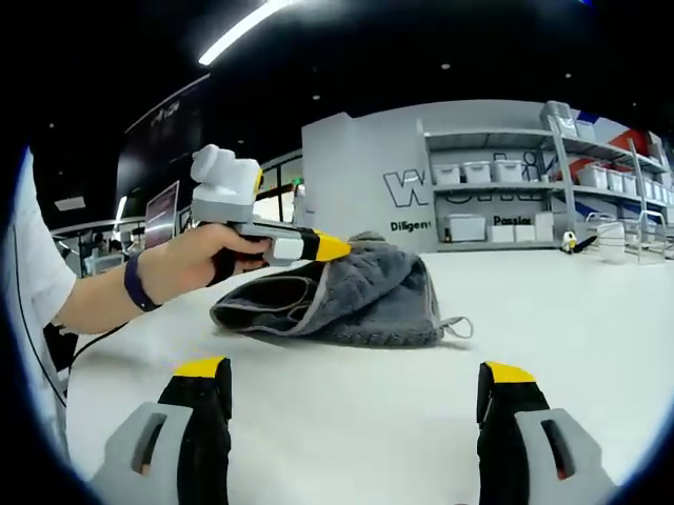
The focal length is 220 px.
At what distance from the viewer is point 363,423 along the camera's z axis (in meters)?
0.117

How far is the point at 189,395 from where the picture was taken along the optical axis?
0.063 meters

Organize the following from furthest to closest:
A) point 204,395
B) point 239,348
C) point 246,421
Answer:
point 239,348
point 246,421
point 204,395

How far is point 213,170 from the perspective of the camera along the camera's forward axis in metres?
0.162

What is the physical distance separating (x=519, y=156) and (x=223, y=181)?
3.076 m

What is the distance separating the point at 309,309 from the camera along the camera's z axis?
23.3 centimetres

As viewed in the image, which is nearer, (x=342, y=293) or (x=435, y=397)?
(x=435, y=397)

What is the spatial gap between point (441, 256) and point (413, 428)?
34.31 inches

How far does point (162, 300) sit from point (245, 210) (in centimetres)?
13.3

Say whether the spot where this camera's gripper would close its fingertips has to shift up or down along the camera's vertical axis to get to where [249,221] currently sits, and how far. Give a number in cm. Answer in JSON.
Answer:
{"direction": "up", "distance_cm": 9.5}

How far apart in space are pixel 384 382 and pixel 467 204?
266.3cm

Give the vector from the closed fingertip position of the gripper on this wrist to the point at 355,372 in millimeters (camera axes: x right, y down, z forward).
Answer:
(-6, 41, 51)

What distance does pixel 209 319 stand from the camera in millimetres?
333

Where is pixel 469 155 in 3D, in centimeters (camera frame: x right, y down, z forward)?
(144.3, -129.7, 218.9)

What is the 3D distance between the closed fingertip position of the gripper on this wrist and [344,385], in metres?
0.058

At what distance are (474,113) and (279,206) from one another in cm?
358.4

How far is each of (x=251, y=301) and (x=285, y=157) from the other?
4104 mm

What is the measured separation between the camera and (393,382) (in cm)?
15.9

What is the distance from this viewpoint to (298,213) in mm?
2730

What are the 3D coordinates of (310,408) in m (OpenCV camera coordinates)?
(-0.028, 0.105, 0.134)

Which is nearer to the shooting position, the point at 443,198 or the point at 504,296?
the point at 504,296

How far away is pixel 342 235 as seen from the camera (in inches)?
113.17

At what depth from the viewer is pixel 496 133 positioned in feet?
5.139

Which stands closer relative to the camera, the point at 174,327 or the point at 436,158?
the point at 174,327

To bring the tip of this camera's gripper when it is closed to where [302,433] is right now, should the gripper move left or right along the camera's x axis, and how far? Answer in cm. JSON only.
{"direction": "left", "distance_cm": 4.1}

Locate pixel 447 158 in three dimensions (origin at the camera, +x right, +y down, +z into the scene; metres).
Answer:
(1.178, -1.260, 2.305)

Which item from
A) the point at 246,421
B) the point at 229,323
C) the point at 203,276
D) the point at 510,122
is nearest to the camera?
the point at 246,421
